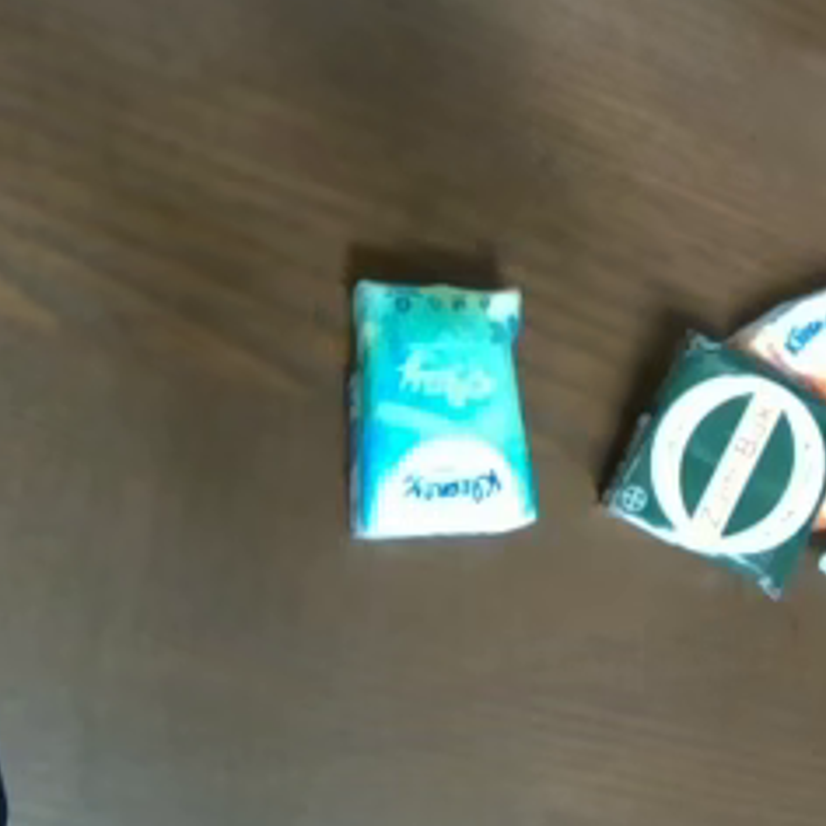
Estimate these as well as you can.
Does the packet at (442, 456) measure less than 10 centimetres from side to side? Yes.
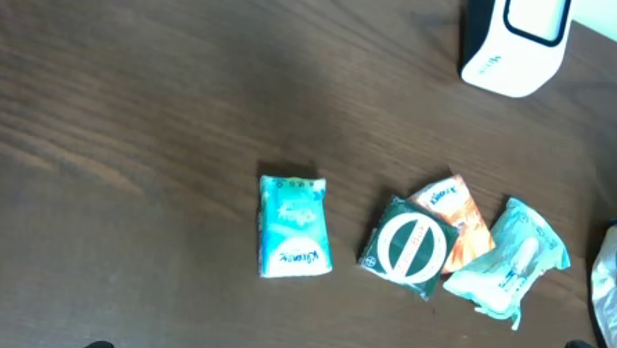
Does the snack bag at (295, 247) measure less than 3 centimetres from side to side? No.
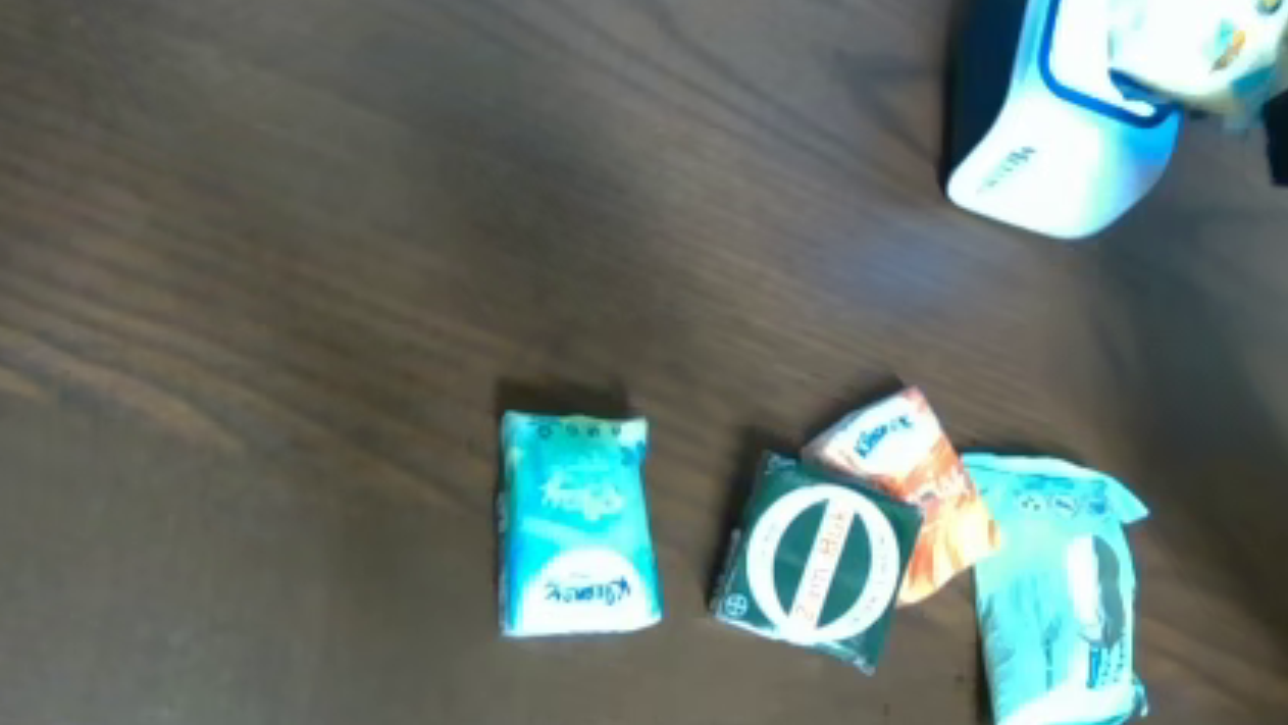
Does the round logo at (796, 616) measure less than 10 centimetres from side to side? Yes.
